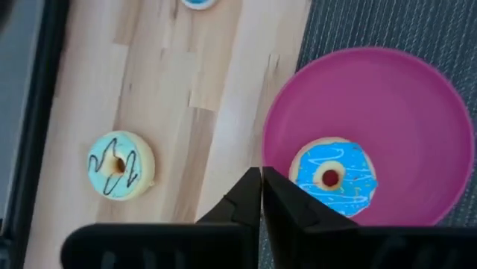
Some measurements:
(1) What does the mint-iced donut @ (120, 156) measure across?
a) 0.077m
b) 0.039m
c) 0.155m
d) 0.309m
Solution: a
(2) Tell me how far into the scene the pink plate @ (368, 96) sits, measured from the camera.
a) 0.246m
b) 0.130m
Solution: a
